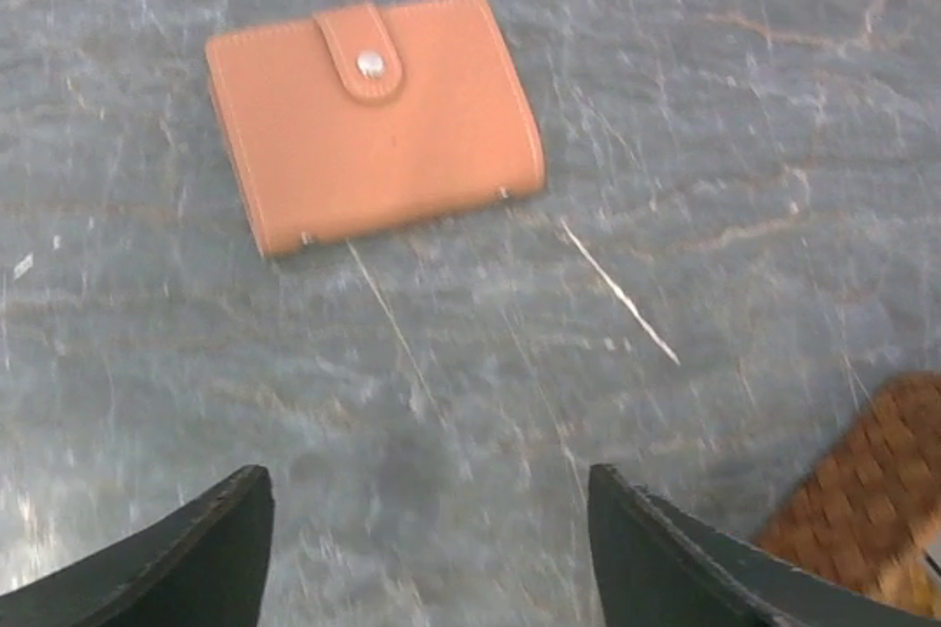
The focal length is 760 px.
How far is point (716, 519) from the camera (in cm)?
27.9
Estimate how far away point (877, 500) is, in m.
0.24
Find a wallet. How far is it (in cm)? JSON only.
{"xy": [370, 102], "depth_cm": 25.6}
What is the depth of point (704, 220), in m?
0.30
